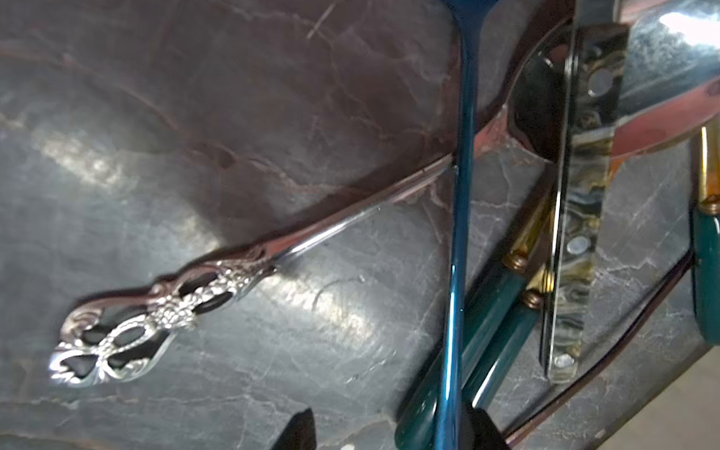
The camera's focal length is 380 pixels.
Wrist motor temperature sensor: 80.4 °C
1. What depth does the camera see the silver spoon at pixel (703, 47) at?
0.086 m
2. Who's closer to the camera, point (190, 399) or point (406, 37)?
point (406, 37)
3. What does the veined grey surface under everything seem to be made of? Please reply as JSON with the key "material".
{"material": "marble or marble-look stone"}
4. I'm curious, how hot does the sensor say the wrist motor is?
The sensor says the wrist motor is at 80.4 °C.
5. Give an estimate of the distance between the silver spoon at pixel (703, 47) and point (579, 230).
0.052 m
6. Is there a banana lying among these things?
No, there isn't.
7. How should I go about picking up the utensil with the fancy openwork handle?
Grip it firmly around its slim stem and lift it slowly, since its wide bowl sits right by the other items.
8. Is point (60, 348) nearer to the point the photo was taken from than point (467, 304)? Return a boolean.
true
